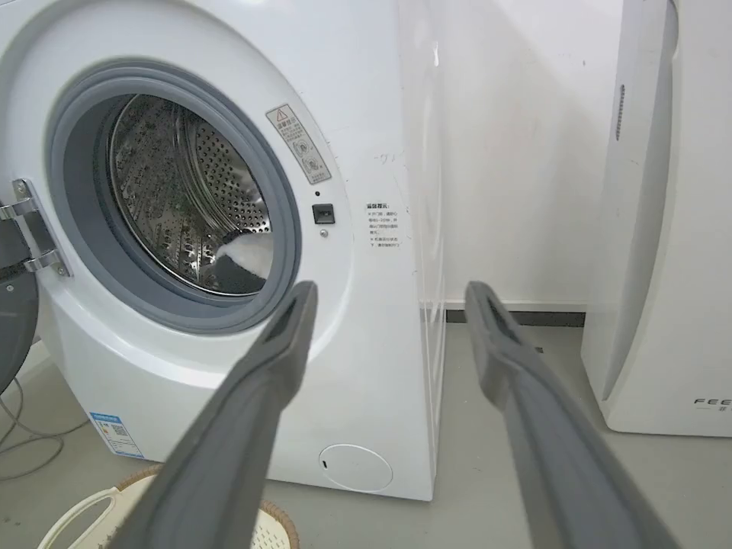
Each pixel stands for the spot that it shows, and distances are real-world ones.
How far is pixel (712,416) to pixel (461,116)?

About 71.6 centimeters apart.

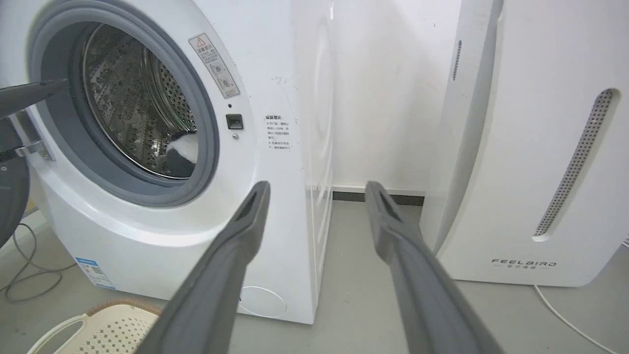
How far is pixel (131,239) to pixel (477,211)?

About 72.2 centimeters apart.

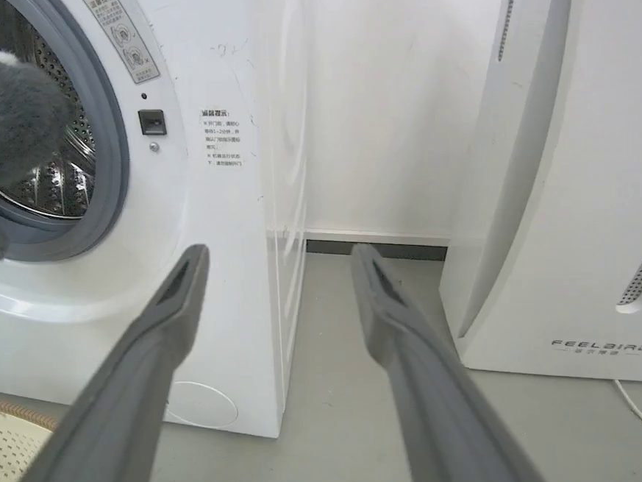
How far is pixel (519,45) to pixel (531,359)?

About 48.7 centimeters apart.

